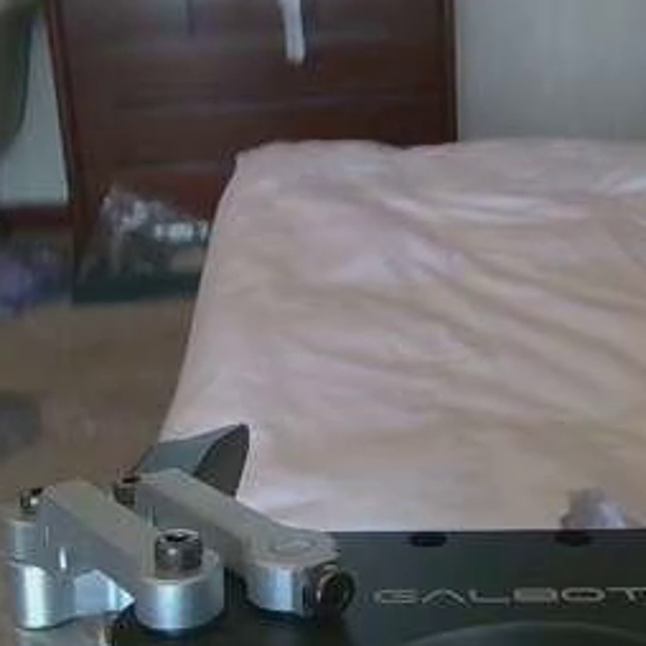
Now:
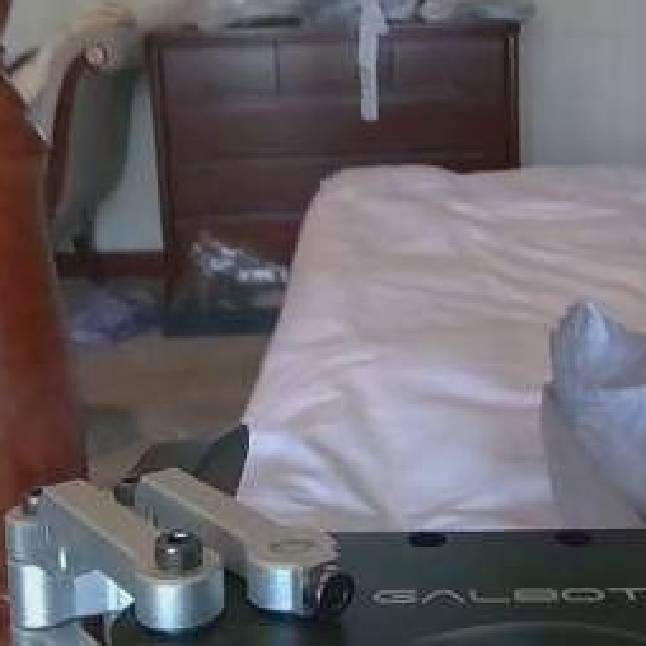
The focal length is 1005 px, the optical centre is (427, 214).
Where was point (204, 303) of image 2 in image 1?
[117, 267]
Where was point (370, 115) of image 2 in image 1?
[295, 57]
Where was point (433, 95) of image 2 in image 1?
[362, 34]
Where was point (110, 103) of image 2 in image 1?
[3, 43]
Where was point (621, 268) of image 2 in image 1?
[601, 310]
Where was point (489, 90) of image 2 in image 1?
[423, 28]
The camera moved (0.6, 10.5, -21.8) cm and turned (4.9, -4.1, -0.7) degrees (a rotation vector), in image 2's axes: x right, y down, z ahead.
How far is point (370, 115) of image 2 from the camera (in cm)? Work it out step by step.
Match in image 1: (295, 57)
Lens distortion: small
Without the rotation = (295, 57) rotated by (-4.9, 4.1, 0.7) degrees = (370, 144)
Shift in y = 144 - 115 = 29 px
Pixels from centre = 144 - 214 = -70 px
Depth = (focal length * move down - pixels from centre * move ahead) / shift = (1005 * 10.5 - (-70) * (-21.8)) / 29 = (10552.5 - 1526) / 29 = 9026.5 / 29 = 311.3 cm
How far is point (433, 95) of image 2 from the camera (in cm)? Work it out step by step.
Match in image 1: (362, 34)
Lens distortion: small
Without the rotation = (362, 34) rotated by (-4.9, 4.1, 0.7) degrees = (436, 122)
Shift in y = 122 - 95 = 27 px
Pixels from centre = 122 - 214 = -92 px
Depth = (focal length * move down - pixels from centre * move ahead) / shift = (1005 * 10.5 - (-92) * (-21.8)) / 27 = (10552.5 - 2005.6) / 27 = 8546.9 / 27 = 316.6 cm
